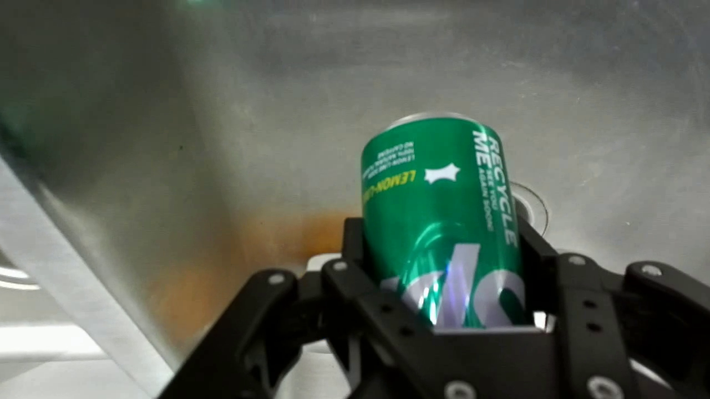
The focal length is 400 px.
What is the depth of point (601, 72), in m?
0.224
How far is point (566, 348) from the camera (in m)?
0.080
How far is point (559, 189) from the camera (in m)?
0.287
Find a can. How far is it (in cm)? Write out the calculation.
Location: (432, 200)
Opposite edges: (365, 230), (516, 214)
Span in pixels = √((516 − 365)² + (230 − 214)²) = 152 px
Physical span ≈ 5.3 cm
Depth = focal length × physical span ÷ span in pixels = 400 × 5.3 ÷ 152 = 13.9 cm
